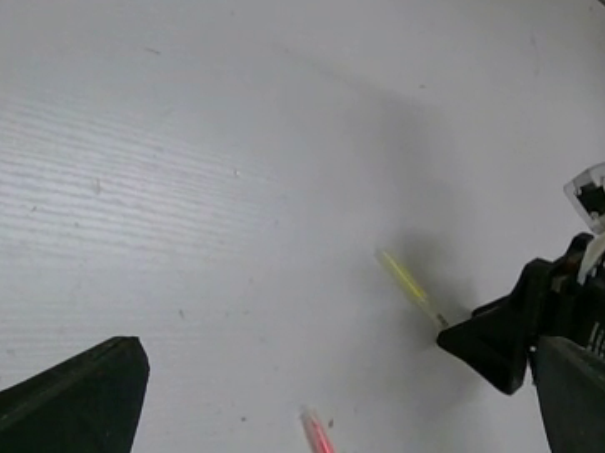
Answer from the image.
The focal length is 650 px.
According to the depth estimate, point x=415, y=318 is 50 cm from the camera.
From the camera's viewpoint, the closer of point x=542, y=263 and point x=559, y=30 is point x=542, y=263.
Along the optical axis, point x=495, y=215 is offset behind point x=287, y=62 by 14 cm.
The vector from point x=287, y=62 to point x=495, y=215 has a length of 26 cm.
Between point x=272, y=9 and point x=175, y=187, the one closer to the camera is point x=175, y=187.
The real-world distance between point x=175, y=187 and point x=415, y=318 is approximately 22 cm.
